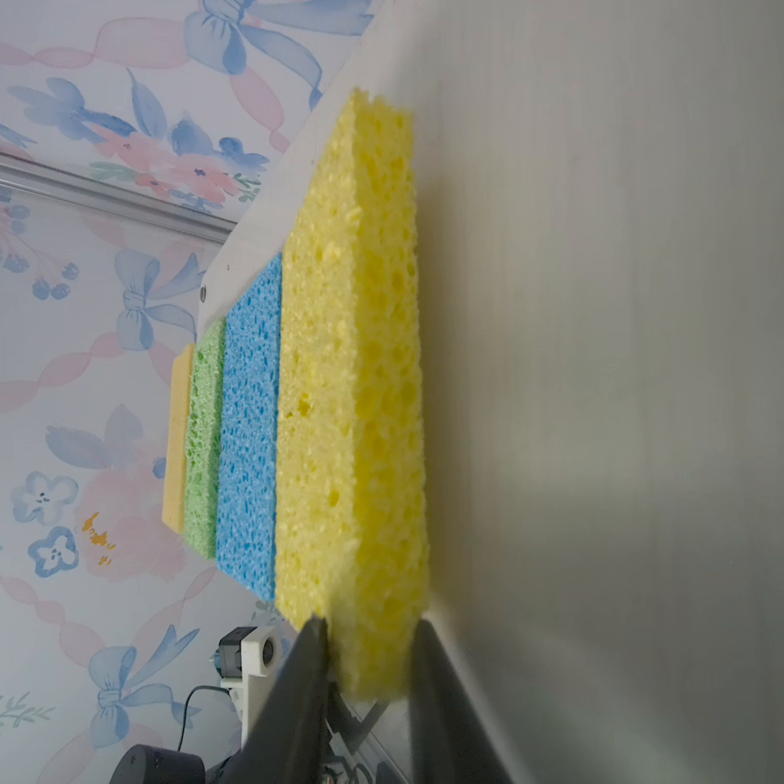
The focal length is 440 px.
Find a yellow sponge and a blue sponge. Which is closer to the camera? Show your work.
Yellow sponge: pixel (353, 548), depth ~ 8.4 cm
Blue sponge: pixel (253, 322), depth ~ 19.1 cm
Depths: 8.4 < 19.1
Answer: yellow sponge
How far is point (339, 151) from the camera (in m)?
0.10
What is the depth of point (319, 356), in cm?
10.7
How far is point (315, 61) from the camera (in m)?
0.37
